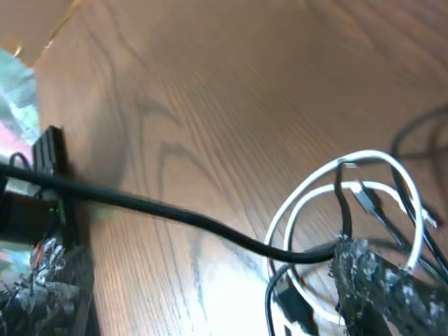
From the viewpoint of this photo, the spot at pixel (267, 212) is 10.5 inches away.
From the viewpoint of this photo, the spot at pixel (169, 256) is 12.0 inches away.
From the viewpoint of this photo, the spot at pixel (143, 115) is 16.5 inches away.
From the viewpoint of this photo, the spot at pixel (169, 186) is 13.5 inches away.
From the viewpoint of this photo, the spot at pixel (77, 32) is 27.4 inches away.
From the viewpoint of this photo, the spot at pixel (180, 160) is 13.6 inches away.
